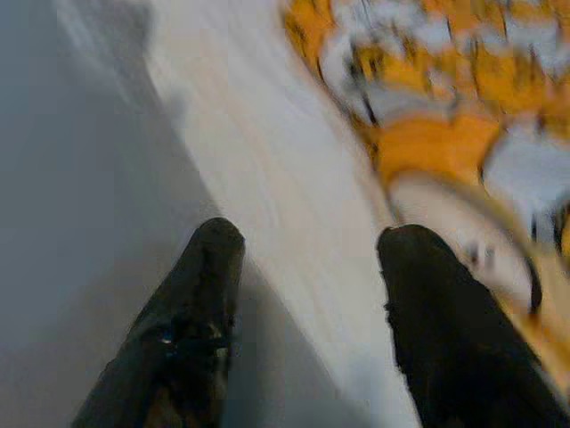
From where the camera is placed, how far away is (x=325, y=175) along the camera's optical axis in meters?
0.341

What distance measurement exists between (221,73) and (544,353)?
0.387 meters

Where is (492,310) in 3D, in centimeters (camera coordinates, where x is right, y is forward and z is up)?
(3.8, 6.6, -1.8)

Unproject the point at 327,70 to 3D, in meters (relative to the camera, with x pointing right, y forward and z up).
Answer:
(0.046, 0.385, 0.150)

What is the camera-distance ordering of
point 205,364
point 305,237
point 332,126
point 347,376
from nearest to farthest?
point 205,364
point 347,376
point 305,237
point 332,126

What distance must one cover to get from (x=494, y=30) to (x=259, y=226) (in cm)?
52.8

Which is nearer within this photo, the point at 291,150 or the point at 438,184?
the point at 438,184

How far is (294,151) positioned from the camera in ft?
1.165

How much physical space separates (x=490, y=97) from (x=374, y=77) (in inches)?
7.00

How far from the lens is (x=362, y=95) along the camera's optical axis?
0.354 m

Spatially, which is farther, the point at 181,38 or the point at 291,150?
the point at 181,38

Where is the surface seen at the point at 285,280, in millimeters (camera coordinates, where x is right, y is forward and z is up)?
(1, 270, -52)

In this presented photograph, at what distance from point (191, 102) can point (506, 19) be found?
547 millimetres

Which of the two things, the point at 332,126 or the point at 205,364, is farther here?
the point at 332,126

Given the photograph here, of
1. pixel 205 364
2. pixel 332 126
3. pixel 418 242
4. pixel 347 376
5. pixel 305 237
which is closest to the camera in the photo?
pixel 205 364

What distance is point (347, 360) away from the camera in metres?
0.239

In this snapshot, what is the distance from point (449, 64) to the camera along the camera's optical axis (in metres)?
0.475

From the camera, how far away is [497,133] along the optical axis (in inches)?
11.97

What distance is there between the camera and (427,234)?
9.3 cm

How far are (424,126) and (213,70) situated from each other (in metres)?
0.243

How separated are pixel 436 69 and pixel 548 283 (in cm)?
31.3

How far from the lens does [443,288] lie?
7.0 centimetres

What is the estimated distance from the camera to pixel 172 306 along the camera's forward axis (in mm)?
65
